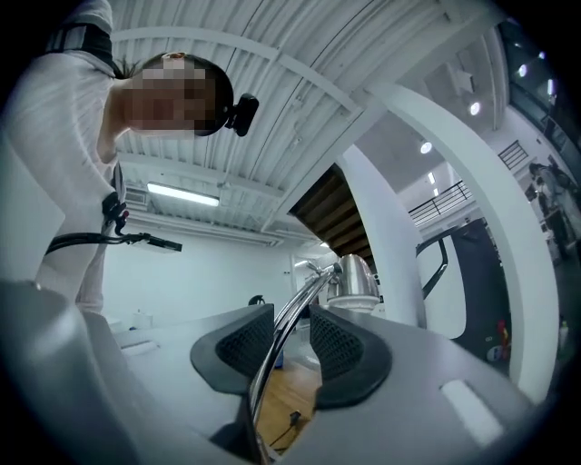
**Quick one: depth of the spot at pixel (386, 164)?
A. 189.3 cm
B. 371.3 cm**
B

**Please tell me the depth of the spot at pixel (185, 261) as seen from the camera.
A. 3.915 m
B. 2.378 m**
B

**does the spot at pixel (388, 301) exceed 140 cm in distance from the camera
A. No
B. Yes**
A

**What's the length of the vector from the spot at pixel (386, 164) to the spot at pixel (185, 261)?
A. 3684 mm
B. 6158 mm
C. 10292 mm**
B

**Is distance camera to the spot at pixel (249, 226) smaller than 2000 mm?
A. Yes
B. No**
B

